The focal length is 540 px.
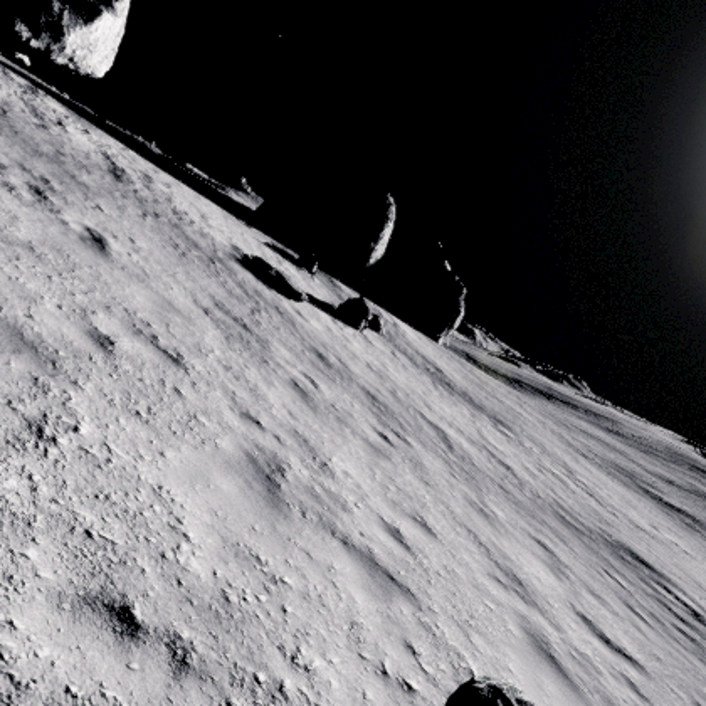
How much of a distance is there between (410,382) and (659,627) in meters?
12.0

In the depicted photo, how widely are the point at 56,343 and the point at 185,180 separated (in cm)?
2642

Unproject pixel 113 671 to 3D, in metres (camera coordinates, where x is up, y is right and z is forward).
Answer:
(-1.69, -1.26, 2.74)

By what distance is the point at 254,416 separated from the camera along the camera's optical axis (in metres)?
7.33

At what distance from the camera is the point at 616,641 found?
8.14 m

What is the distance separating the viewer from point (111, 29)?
7.39 m

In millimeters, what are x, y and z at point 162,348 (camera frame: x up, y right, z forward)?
(5, -2505, 7356)

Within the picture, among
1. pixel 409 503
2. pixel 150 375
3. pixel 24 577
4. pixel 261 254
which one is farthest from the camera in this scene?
pixel 261 254

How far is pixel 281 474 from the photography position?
6183 millimetres

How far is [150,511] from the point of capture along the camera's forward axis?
4128mm

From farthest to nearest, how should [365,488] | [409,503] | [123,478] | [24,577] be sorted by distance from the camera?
[409,503]
[365,488]
[123,478]
[24,577]

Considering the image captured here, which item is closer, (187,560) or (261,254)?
(187,560)

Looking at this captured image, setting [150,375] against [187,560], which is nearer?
[187,560]

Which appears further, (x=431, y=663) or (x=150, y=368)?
(x=150, y=368)

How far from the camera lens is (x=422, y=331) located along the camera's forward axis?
47.0 metres

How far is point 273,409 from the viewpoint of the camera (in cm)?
804

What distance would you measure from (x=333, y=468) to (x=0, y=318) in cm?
413

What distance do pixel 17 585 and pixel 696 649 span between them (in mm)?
13118

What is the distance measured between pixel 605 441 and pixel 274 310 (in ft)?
151

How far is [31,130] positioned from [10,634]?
15318 millimetres

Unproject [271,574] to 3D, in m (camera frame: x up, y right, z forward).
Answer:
(-1.85, -0.67, 4.33)

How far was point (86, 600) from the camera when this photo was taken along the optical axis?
3048mm

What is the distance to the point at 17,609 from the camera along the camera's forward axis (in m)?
2.76
